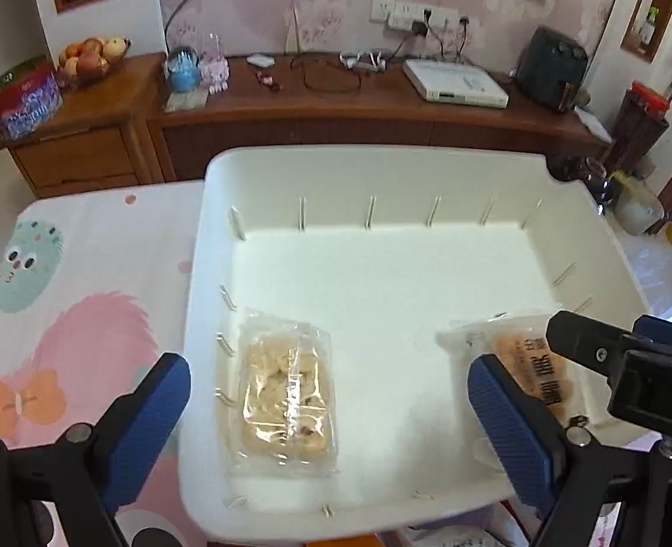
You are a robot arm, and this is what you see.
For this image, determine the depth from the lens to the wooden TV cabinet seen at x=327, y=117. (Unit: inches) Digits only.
39.3
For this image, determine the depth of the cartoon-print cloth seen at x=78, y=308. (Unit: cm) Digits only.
26.1
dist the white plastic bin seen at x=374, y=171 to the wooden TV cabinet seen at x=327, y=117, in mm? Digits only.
812
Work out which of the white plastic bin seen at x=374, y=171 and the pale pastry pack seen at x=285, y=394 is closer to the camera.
pale pastry pack
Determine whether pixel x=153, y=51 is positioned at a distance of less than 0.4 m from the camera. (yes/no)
no
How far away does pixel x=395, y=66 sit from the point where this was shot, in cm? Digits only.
116.1
